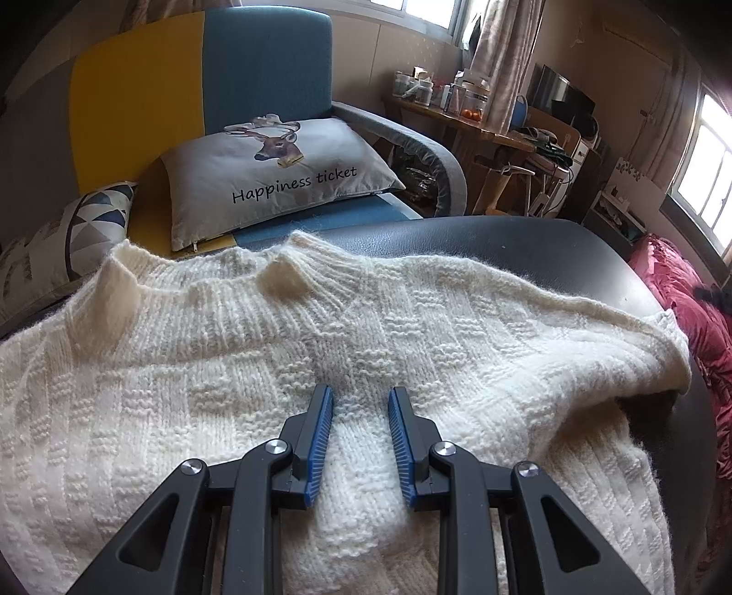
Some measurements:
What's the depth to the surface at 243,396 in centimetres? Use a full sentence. From where the picture was taken, the surface at 243,396 is about 10.8 centimetres away.
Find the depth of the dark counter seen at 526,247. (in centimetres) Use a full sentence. Along the camera's viewing axis, the dark counter seen at 526,247 is 26.0 centimetres out.
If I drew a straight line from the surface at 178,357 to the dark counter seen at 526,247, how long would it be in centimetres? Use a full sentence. The actual distance between the surface at 178,357 and the dark counter seen at 526,247 is close to 31.9 centimetres.
